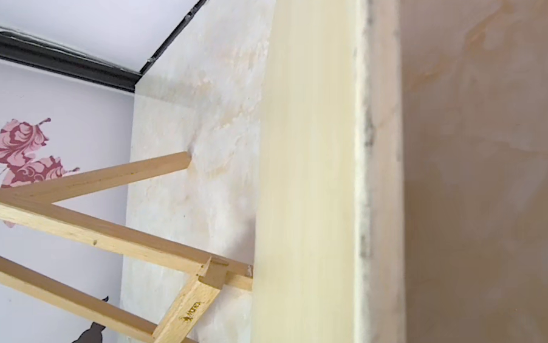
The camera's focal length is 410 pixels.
Please report the distance between the lens and pixel 546,134.
[1] 8 centimeters
[2] 16 centimeters
[3] 33 centimeters
Answer: 2
In terms of distance from the camera, does pixel 71,338 exceed pixel 70,303?
[1] Yes
[2] No
Answer: 1
From the camera's point of view, is pixel 203,215 or pixel 360,232 farther away?
[1] pixel 360,232
[2] pixel 203,215
Answer: 2
Pixel 533,149 or pixel 110,231, which one's closer?
[1] pixel 533,149
[2] pixel 110,231
Answer: 1
distance pixel 533,149 and pixel 110,231
[1] 30 centimeters
[2] 52 centimeters
Answer: 1
Judging from the image, how far is pixel 203,215 from pixel 546,134?
[1] 27 centimeters
[2] 58 centimeters
[3] 19 centimeters
[4] 40 centimeters
Answer: 4
How distant is pixel 70,303 from pixel 360,232?
[1] 43 centimeters
[2] 133 centimeters
[3] 63 centimeters
[4] 92 centimeters
Answer: 1
